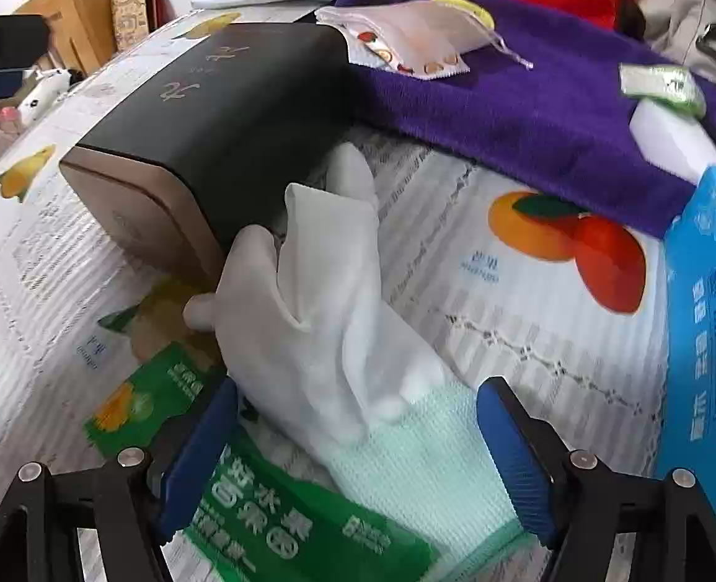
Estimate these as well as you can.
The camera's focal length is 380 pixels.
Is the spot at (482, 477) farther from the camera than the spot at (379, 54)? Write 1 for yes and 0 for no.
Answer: 0
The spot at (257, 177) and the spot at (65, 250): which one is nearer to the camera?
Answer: spot at (257, 177)
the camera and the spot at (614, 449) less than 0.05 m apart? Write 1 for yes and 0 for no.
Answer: 0
